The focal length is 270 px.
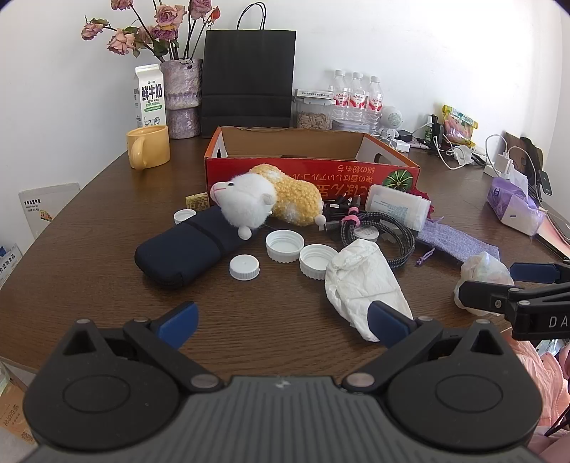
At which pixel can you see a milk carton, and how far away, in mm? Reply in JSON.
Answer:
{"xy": [150, 96], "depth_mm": 569}

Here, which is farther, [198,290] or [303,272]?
[303,272]

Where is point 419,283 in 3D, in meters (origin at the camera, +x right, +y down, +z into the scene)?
(0.149, 0.050, 0.262)

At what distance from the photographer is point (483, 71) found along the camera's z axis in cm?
72.3

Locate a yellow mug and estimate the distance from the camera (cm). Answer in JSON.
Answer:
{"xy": [148, 146], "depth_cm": 47.0}

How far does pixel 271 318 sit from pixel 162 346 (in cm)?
15.3

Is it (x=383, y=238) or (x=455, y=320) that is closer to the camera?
(x=455, y=320)

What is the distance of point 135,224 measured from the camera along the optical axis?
0.32 metres

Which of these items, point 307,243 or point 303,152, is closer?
point 307,243

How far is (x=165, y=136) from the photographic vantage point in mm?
497

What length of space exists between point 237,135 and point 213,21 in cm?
30.6

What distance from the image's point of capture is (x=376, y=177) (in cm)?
37.9

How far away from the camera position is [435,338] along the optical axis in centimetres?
7.7

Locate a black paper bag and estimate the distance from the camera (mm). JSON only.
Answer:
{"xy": [249, 82], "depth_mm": 644}

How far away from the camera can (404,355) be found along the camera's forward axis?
2.70 inches

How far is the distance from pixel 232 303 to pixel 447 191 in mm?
526

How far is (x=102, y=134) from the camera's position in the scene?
734mm

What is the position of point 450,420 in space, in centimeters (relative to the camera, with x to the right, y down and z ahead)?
(3.6, 4.0, 3.9)

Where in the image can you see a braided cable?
(399, 239)

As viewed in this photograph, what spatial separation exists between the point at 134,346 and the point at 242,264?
185 mm

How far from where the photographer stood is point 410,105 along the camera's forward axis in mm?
818

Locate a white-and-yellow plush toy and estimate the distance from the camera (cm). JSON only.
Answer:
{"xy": [264, 201], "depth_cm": 26.0}

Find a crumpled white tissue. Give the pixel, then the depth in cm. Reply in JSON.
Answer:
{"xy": [363, 281], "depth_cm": 23.5}
